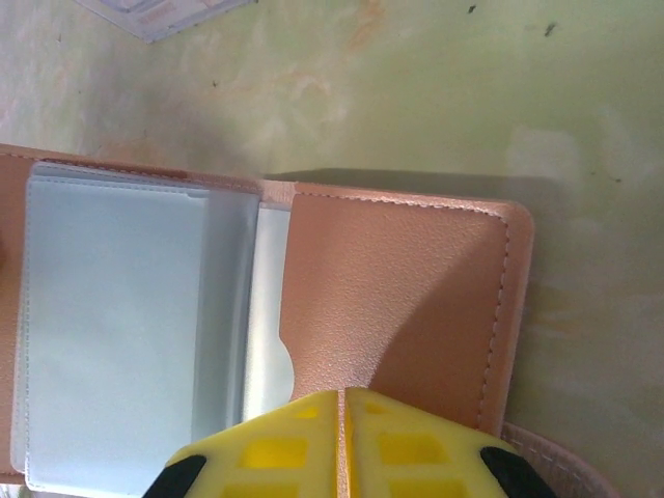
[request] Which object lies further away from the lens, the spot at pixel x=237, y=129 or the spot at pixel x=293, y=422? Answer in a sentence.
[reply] The more distant is the spot at pixel x=237, y=129.
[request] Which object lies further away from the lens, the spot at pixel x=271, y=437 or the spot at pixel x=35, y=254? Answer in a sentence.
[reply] The more distant is the spot at pixel x=35, y=254.
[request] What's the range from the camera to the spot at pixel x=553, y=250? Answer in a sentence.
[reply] That's 2.8 in.
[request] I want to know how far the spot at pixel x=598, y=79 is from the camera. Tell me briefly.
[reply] Depth: 2.7 in.
